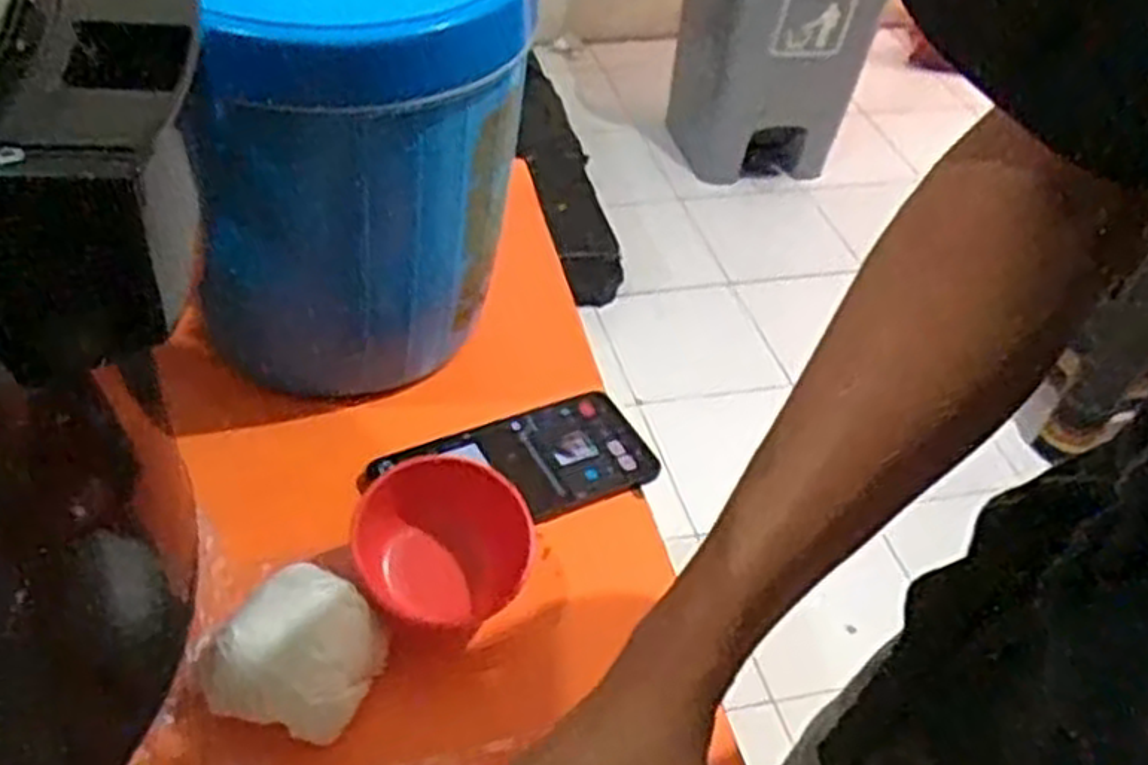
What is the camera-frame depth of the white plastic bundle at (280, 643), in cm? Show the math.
Edges: (332, 570), (240, 722)
Physical span across the line of sight ~ 8.3 cm
Apparent span = sqrt((332 - 240)**2 + (722 - 570)**2) = 178 px
Focal length ~ 1020 px
Distance from the camera = focal length * physical span / apparent span = 1020 * 8.3 / 178 = 47.6 cm
